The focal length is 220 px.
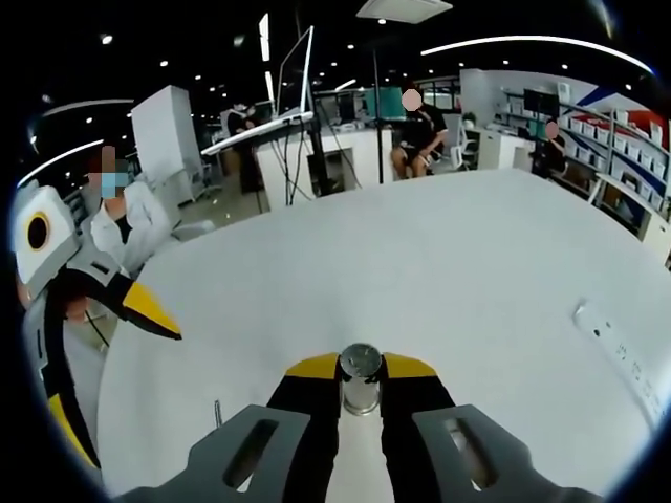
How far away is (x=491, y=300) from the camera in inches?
7.44

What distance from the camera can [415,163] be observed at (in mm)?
1843

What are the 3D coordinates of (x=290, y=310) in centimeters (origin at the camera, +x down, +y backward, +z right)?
(5.5, -21.0, -5.8)

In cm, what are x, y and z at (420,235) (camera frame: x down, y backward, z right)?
(-2.8, -29.7, 9.9)

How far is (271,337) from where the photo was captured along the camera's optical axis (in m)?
0.184

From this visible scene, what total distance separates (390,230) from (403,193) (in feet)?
0.501

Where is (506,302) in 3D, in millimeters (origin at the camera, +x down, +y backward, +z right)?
(49, -183, 162)

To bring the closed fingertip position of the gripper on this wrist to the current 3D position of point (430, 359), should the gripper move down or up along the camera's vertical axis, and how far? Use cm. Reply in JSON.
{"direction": "down", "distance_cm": 2.1}

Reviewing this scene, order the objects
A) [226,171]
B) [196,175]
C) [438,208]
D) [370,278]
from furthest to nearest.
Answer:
[226,171] > [196,175] > [438,208] > [370,278]

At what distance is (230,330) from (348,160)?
1.911 meters

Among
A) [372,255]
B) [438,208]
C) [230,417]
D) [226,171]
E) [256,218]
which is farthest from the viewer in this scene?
[226,171]

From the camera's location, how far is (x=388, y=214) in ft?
1.174

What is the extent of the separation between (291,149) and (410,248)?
5.417 feet

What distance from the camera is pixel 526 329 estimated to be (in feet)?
0.497

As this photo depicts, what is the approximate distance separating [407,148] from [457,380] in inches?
84.95

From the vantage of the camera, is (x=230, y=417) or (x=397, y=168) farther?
(x=397, y=168)

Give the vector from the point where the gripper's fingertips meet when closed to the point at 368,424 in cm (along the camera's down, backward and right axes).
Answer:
(5.3, 0.9, 0.9)

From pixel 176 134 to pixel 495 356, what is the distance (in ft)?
14.033

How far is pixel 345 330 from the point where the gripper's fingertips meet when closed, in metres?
0.061

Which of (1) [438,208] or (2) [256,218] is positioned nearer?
(1) [438,208]

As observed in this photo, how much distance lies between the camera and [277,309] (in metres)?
0.212

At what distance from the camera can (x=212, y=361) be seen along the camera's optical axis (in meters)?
0.161

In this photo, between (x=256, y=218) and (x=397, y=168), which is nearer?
(x=256, y=218)

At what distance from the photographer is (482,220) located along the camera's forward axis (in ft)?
1.044

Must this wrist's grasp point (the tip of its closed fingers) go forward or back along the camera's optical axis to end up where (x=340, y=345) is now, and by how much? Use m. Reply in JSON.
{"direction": "forward", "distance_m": 0.049}

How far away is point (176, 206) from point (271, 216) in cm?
347.5

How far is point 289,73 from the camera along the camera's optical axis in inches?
18.17
